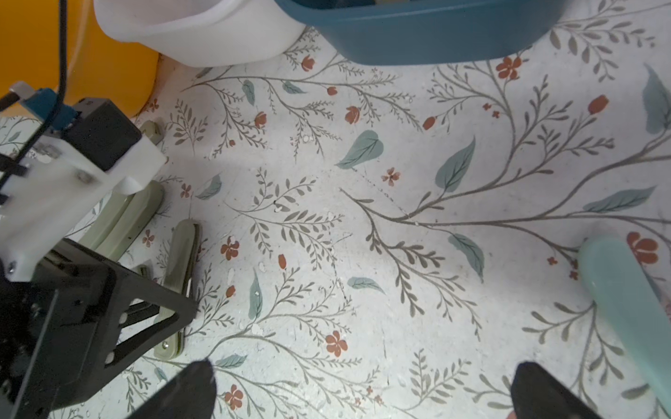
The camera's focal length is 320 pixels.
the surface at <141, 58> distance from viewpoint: 29cm
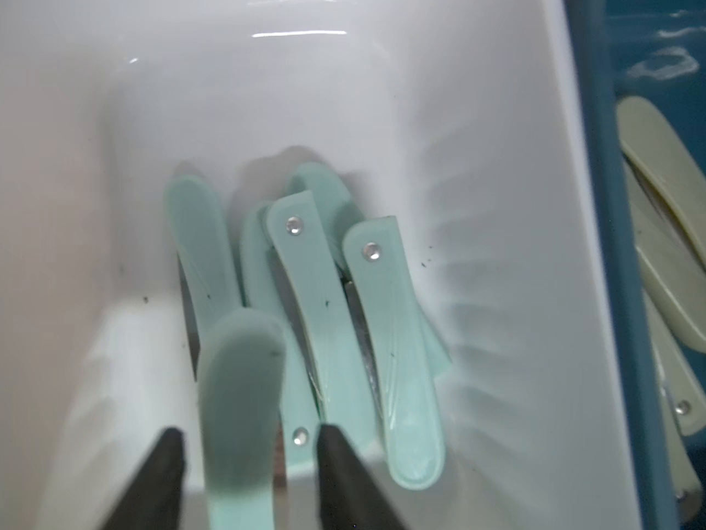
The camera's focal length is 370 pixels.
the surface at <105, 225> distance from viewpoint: 12cm
